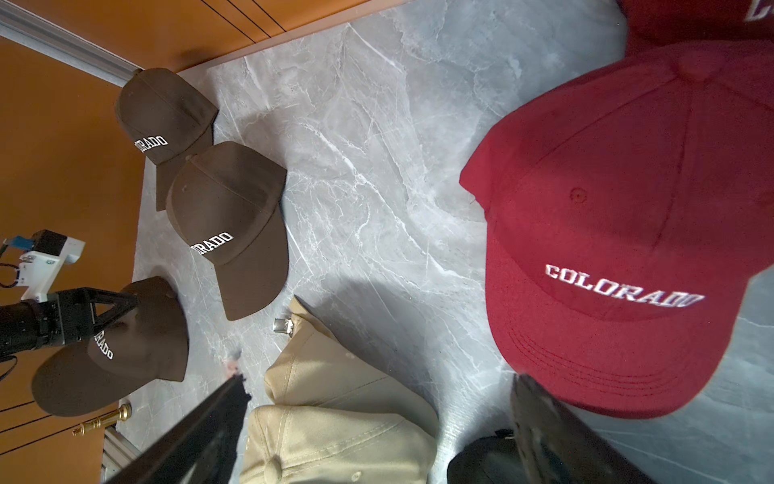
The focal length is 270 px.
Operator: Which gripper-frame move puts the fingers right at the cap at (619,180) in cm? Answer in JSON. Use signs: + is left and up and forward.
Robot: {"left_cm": -12.4, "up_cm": 4.9, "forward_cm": 7.7}
